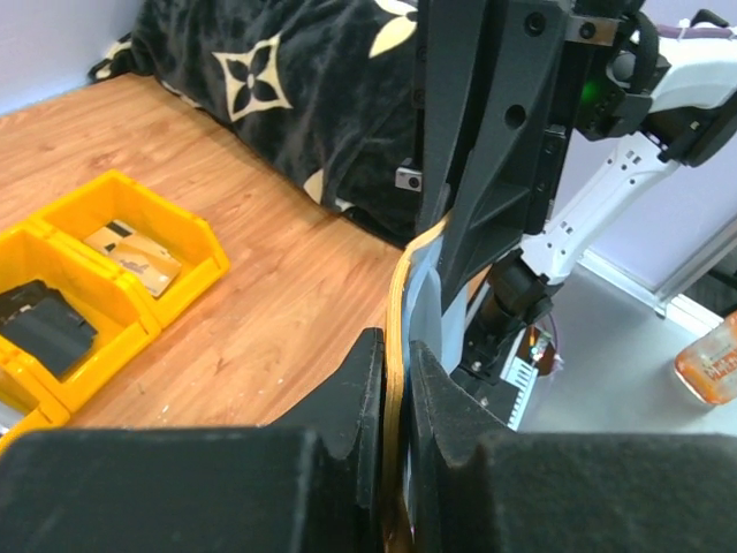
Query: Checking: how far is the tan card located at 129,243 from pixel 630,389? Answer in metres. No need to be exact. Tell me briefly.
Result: Somewhere around 0.73 m.
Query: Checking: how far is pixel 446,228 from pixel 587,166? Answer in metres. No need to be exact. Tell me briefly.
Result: Somewhere around 0.75 m.
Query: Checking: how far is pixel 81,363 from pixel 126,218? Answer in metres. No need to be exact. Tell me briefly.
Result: Somewhere around 0.21 m.
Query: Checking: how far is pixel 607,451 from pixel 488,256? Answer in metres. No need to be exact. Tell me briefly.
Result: Somewhere around 0.18 m.
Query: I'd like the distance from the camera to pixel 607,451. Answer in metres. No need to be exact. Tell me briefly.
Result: Maybe 0.03 m.
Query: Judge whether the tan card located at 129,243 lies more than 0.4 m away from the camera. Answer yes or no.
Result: yes
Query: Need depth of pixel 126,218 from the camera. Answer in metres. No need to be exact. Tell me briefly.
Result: About 0.66 m from the camera.
